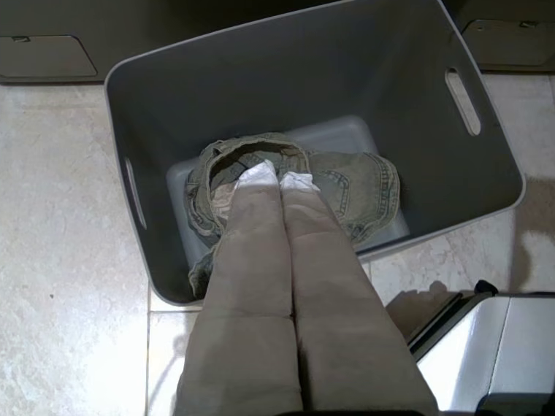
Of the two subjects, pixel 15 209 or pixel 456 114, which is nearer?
pixel 456 114

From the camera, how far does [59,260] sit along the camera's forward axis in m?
0.69

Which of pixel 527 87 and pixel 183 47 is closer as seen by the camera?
pixel 183 47

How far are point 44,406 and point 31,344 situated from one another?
0.295ft

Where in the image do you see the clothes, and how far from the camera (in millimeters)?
(361,186), 718 millimeters

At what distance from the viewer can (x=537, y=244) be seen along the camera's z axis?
769mm

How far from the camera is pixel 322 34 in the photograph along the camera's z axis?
55.8 cm

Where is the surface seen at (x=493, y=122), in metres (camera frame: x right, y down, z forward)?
(0.215, -0.086, 0.495)

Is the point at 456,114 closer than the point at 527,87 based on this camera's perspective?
Yes

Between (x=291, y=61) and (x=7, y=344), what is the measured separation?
0.56 meters

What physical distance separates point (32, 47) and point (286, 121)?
38.3 centimetres

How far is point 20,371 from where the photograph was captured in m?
0.65

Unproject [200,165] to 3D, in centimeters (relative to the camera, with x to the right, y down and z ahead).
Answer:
(-11.2, -6.1, 67.8)

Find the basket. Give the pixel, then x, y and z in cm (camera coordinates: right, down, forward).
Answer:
(322, 55), at (5.4, -19.0, 59.7)

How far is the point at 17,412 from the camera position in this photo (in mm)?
639

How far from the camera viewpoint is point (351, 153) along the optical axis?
742 millimetres

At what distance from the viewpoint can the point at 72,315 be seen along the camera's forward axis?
0.68m

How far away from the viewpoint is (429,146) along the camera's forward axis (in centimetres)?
62.5

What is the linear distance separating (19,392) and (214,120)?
0.48m
